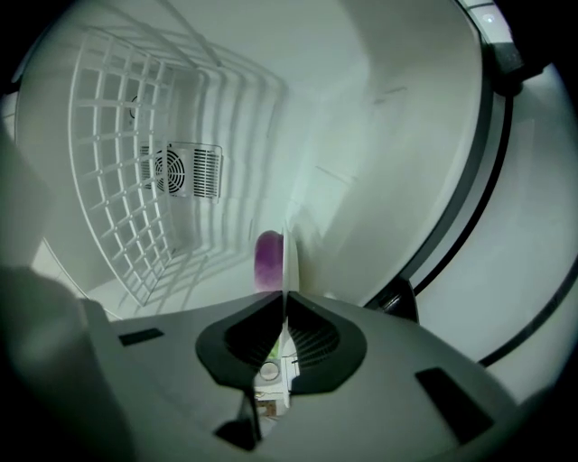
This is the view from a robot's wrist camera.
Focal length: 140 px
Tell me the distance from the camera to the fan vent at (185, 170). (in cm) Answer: Around 19.7 cm.
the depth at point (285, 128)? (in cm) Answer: Around 18.6 cm.
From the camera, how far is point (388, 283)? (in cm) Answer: Around 6.8 cm.
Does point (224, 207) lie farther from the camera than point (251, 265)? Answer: No.
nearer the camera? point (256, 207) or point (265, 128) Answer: Point (265, 128).
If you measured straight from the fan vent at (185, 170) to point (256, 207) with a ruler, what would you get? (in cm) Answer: Around 14.8 cm.
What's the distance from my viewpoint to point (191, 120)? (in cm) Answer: Around 15.8 cm.
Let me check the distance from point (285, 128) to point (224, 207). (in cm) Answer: Around 17.9 cm.
